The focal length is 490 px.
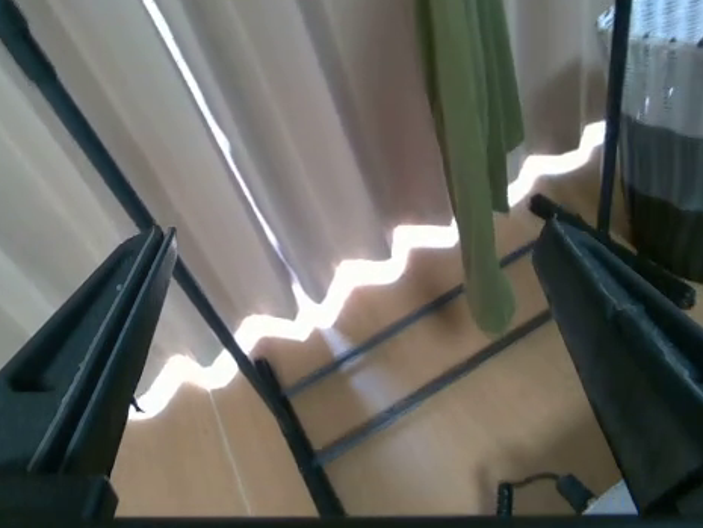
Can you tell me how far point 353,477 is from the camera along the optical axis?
826 millimetres

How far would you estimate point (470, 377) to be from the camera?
911 mm

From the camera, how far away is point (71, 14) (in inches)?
22.27

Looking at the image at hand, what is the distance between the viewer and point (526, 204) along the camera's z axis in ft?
3.736

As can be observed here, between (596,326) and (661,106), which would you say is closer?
(596,326)

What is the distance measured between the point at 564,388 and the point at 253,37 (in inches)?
29.79

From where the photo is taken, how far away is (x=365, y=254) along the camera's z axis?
3.294 feet

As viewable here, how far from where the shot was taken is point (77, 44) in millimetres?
586

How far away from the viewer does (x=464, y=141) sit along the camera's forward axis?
0.462 m

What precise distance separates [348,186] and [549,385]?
0.493 meters

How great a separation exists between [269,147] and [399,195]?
0.288 meters

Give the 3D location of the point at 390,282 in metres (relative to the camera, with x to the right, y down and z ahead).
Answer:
(0.082, 0.038, 1.074)

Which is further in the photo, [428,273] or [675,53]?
[428,273]

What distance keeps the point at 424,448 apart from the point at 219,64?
26.87 inches

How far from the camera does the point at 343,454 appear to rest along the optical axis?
2.801 feet

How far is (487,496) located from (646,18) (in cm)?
82.5

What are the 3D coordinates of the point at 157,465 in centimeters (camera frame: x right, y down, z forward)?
(-36.0, 37.3, 89.2)

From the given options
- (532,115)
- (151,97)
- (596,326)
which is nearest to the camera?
(596,326)

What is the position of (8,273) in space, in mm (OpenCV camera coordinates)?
(-518, 14, 706)

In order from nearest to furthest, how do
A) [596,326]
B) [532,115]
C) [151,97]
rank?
[596,326] → [151,97] → [532,115]

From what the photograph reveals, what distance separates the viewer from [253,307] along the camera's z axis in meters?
0.949

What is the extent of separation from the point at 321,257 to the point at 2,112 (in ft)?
1.842

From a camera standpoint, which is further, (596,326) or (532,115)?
(532,115)
